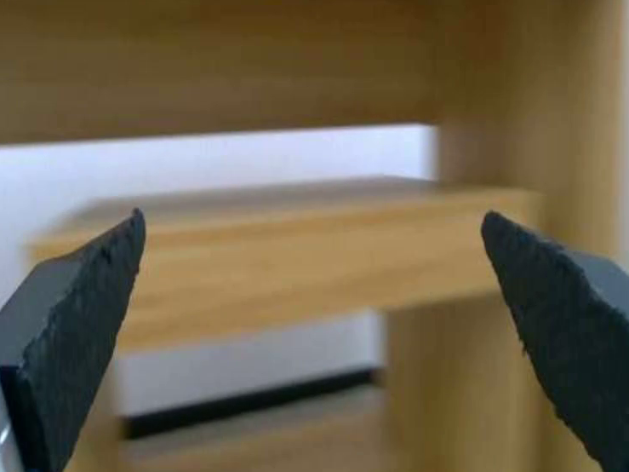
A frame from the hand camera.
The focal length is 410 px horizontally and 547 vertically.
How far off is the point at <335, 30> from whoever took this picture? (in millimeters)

708

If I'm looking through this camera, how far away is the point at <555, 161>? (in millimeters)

587

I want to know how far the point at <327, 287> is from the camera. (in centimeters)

43.3

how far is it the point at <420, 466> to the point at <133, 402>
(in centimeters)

65.1

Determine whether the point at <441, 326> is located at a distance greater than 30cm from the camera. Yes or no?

yes

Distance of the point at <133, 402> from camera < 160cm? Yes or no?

yes

